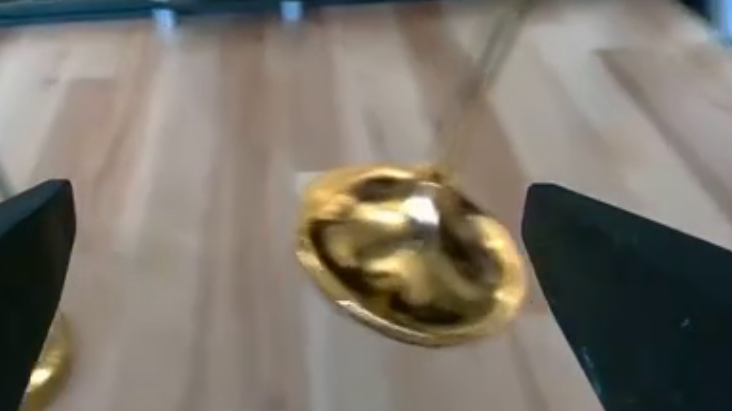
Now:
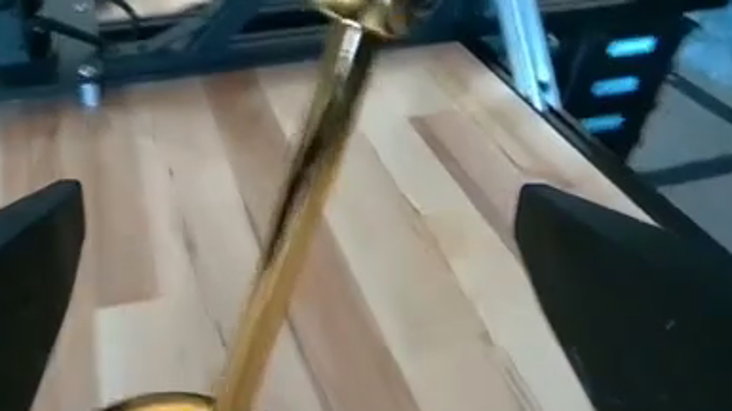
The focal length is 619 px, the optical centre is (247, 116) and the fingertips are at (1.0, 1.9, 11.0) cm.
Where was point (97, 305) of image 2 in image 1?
[296, 170]
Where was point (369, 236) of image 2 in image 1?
[543, 143]
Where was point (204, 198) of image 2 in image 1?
[389, 99]
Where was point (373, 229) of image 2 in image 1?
[548, 138]
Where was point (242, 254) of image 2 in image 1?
[420, 142]
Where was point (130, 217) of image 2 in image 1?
[325, 110]
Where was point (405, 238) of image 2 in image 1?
[580, 149]
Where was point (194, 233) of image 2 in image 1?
[380, 125]
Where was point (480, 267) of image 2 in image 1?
[655, 183]
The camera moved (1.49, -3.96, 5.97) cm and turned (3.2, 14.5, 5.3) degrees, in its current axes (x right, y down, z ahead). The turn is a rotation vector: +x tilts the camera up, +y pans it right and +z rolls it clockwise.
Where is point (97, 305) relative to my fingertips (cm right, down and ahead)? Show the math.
Same point in image 1: (296, 170)
Lens distortion: small
Without the rotation = (296, 170) rotated by (-3.2, -14.5, -5.3) degrees = (145, 208)
Disparity in y = 208 - 305 = -97 px
Pixels from centre = 208 - 116 = 92 px
Depth = (focal length × move down - pixels from centre × move ahead) / disparity = (619 × (-3.96) - 92 × 5.97) / (-97) = (-2451.24 - 549.24) / (-97) = -3000.48 / (-97) = 30.9 cm
Right of the camera = (x - centre x) × depth / focal length = (97 - 247) × 30.9 / 619 = -7.5 cm
Down from the camera = (y - centre y) × depth / focal length = (305 - 116) × 30.9 / 619 = 9.4 cm
From the fingertips = (right, down, depth) - fingertips = (-7.5, 9.4, 30.9) - (1.0, 1.9, 11.0) = (-8.5, 7.5, 19.9) cm
Between the fingers? no
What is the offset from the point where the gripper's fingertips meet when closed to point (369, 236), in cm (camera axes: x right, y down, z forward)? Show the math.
Same point in image 1: (543, 143)
Lens distortion: small
Without the rotation = (543, 143) rotated by (-3.2, -14.5, -5.3) degrees = (371, 156)
Disparity in y = 156 - 236 = -80 px
Pixels from centre = 156 - 116 = 40 px
Depth = (focal length × move down - pixels from centre × move ahead) / disparity = (619 × (-3.96) - 40 × 5.97) / (-80) = (-2451.24 - 238.8) / (-80) = -2690.04 / (-80) = 33.6 cm
Right of the camera = (x - centre x) × depth / focal length = (369 - 247) × 33.6 / 619 = 6.6 cm
Down from the camera = (y - centre y) × depth / focal length = (236 - 116) × 33.6 / 619 = 6.5 cm
From the fingertips = (right, down, depth) - fingertips = (6.6, 6.5, 33.6) - (1.0, 1.9, 11.0) = (5.6, 4.6, 22.6) cm
Between the fingers? no
